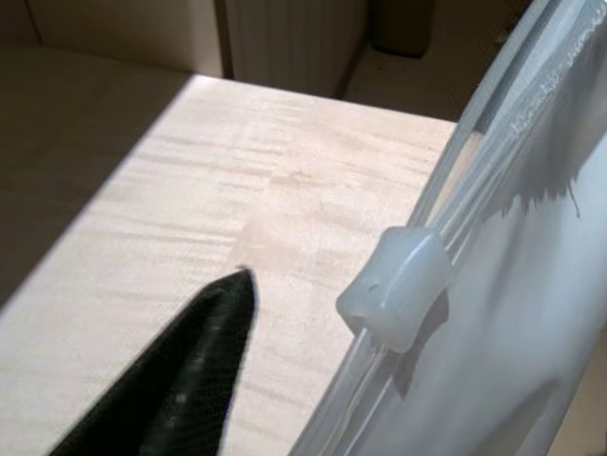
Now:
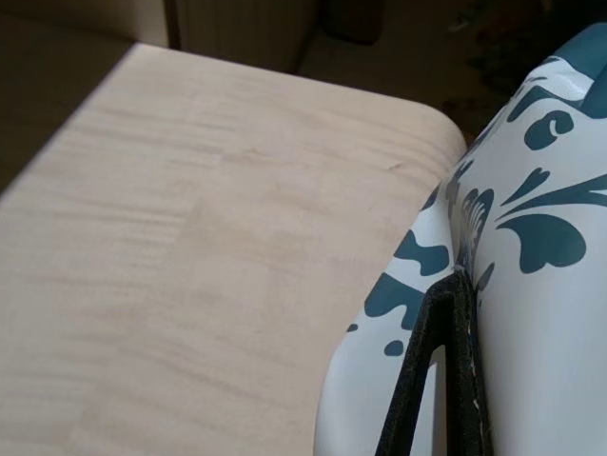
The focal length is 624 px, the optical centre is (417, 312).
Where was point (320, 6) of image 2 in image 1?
[369, 22]
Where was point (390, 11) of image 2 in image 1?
[438, 25]
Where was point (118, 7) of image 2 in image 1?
[178, 39]
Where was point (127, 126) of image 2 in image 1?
[185, 152]
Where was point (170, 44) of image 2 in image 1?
[224, 74]
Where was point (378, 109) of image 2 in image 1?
[417, 130]
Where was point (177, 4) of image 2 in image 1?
[231, 37]
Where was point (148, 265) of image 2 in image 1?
[203, 281]
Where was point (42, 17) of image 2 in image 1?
[110, 54]
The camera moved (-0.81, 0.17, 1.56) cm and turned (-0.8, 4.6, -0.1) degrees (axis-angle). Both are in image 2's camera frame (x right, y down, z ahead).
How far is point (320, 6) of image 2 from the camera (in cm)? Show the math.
Same point in image 1: (369, 22)
Lens distortion: small
Without the rotation = (369, 22) rotated by (0.8, -4.6, 0.1) degrees = (318, 8)
Parallax in x = 318 - 320 = -2 px, too small to triangulate
Estimated depth ≈ 187.0 cm
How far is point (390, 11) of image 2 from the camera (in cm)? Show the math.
Same point in image 1: (438, 25)
Lens distortion: small
Without the rotation = (438, 25) rotated by (0.8, -4.6, 0.1) degrees = (388, 14)
Parallax in y = 14 - 11 = 3 px, too small to triangulate
Estimated depth ≈ 204.1 cm
